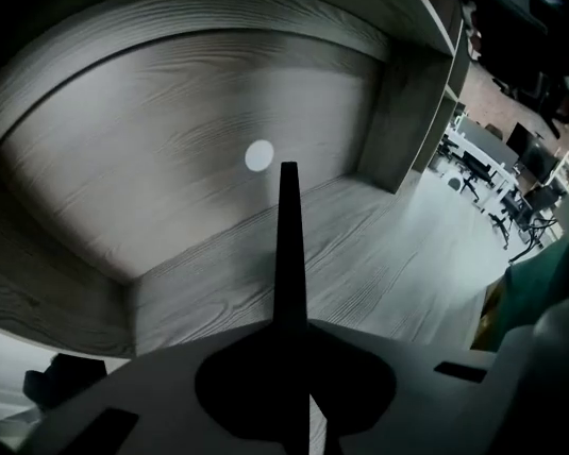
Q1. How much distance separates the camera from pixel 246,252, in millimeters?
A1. Around 282 millimeters.

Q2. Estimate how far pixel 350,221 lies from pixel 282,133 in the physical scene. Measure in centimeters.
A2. Best guess: 21.4 centimeters.

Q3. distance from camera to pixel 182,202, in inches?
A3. The depth is 9.0 inches.

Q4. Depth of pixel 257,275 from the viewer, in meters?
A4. The camera is 0.252 meters from pixel 257,275.

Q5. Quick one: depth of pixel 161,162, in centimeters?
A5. The depth is 17.6 centimeters.

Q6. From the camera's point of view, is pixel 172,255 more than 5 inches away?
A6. yes

